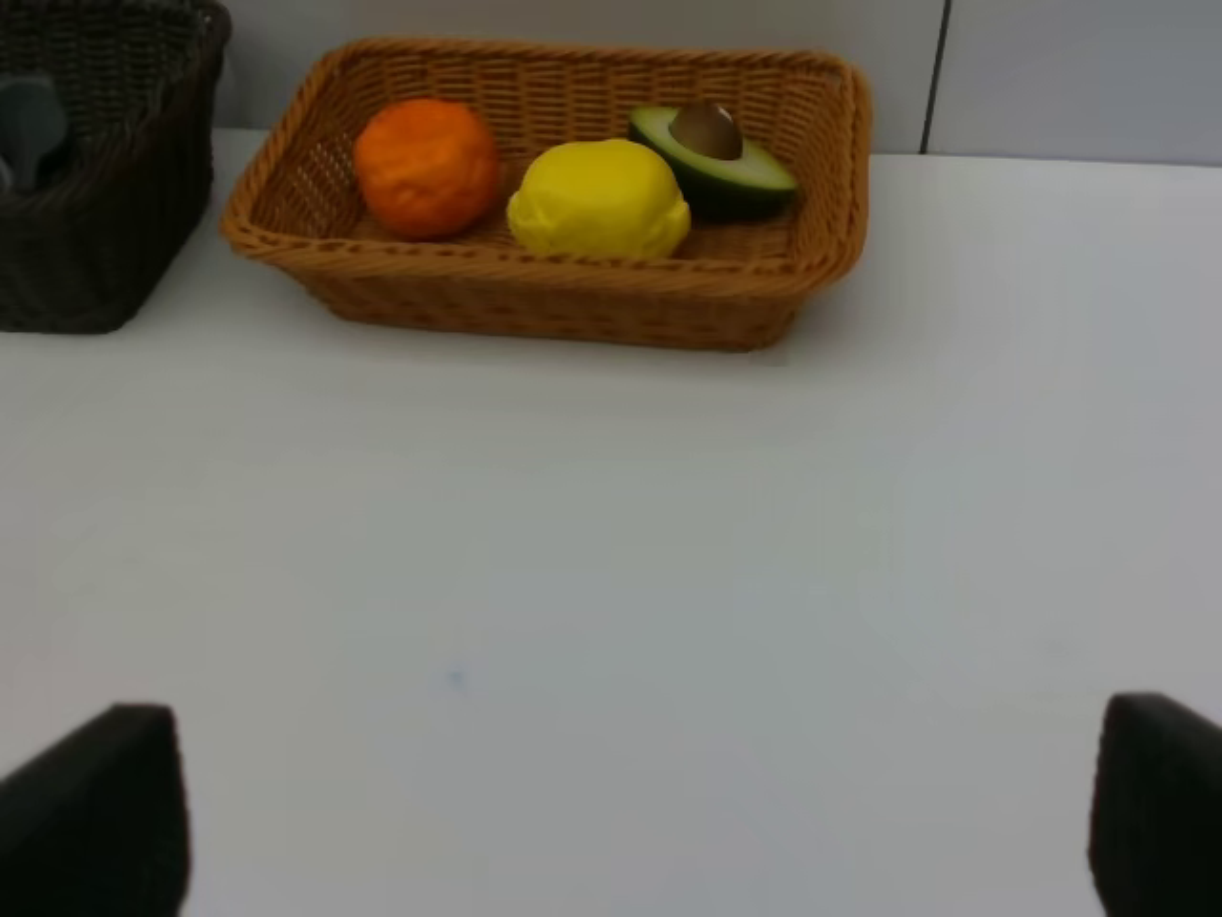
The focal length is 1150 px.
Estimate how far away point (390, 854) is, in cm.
38.9
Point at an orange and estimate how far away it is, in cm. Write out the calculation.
Location: (426, 161)
Endpoints: (360, 183), (496, 152)
Span in pixels = √((496 − 360)² + (183 − 152)²) = 139 px
Actual span ≈ 7.0 cm
Depth = focal length × actual span ÷ span in pixels = 1150 × 7.0 ÷ 139 = 57.9 cm
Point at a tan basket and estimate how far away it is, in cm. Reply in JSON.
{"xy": [736, 285], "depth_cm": 48.7}
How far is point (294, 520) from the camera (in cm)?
49.5
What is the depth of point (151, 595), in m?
0.471
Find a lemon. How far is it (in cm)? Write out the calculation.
Location: (604, 199)
Endpoints: (512, 198), (682, 198)
Span in pixels = 682 − 512 = 170 px
Actual span ≈ 8.1 cm
Depth = focal length × actual span ÷ span in pixels = 1150 × 8.1 ÷ 170 = 54.8 cm
